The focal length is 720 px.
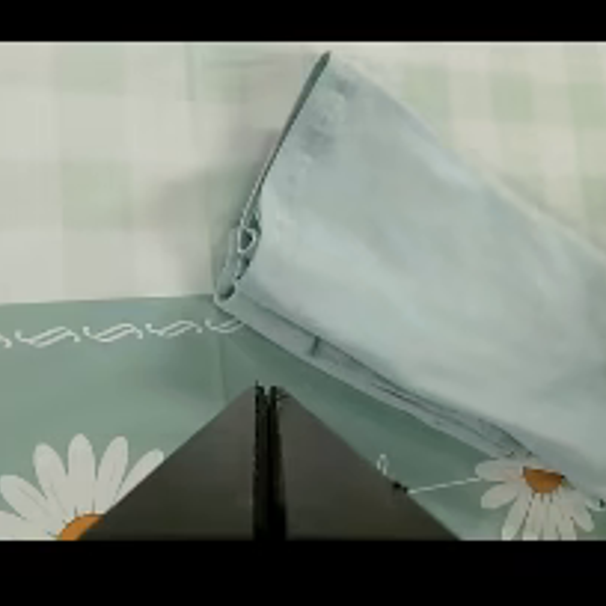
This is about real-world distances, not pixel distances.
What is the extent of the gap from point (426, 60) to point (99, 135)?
0.775 ft

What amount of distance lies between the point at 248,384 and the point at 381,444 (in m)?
0.096

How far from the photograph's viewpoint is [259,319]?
0.419 meters

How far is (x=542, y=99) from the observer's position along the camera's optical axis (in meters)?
0.538

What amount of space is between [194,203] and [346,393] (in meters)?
0.146

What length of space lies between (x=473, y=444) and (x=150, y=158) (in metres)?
0.275

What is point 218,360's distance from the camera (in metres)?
0.405

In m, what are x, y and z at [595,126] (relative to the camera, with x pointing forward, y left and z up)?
(0.558, -0.225, 0.136)

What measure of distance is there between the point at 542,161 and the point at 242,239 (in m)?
0.250

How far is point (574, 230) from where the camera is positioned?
1.756 feet

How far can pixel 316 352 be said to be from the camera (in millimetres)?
432

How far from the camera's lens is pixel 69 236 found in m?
0.378

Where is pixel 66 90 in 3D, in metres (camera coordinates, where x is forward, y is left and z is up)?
(0.386, 0.129, 0.116)

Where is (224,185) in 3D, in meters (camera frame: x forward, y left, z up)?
(0.420, 0.046, 0.069)

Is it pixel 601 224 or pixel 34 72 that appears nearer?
pixel 34 72

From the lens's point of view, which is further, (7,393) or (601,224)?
(601,224)

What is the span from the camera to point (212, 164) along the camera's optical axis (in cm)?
41.8

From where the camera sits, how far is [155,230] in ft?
1.308

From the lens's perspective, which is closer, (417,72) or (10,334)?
(10,334)

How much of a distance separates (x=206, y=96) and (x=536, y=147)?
0.252m

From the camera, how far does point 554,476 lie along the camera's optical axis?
1.651 feet
